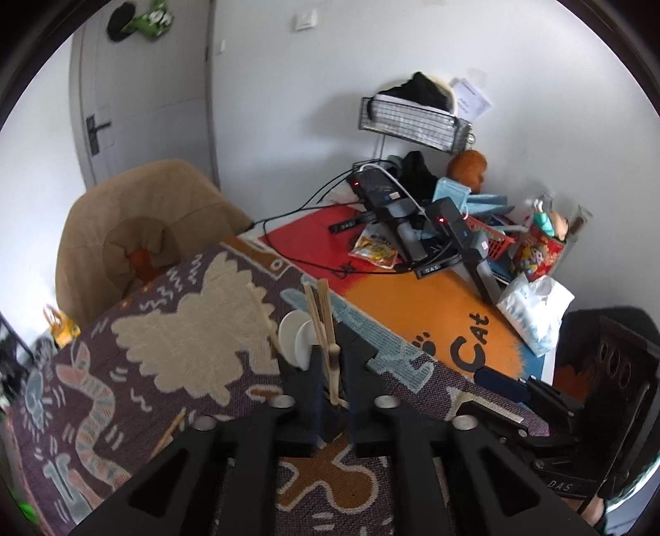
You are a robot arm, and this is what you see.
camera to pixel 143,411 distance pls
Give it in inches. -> 8.9 in
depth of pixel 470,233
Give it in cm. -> 40.1 cm
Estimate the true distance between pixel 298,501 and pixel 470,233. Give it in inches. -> 18.6 in
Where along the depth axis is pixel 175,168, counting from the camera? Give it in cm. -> 45.6 cm
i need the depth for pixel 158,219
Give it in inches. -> 18.5 in
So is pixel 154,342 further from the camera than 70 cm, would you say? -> no
